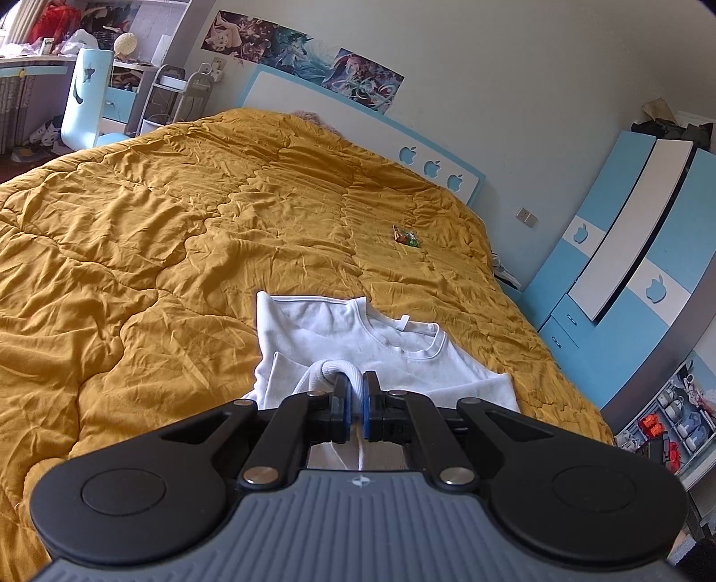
closest between the small crinkled wrapper at column 405, row 235 and the spot at column 253, row 510: spot at column 253, row 510
camera depth of the white sweatshirt at column 353, row 340 (centimetres): 52.7
the spot at column 181, row 125 camera depth (centimetres): 108.7
the mustard-yellow quilt at column 156, row 250 distance to camera (centimetres): 44.4
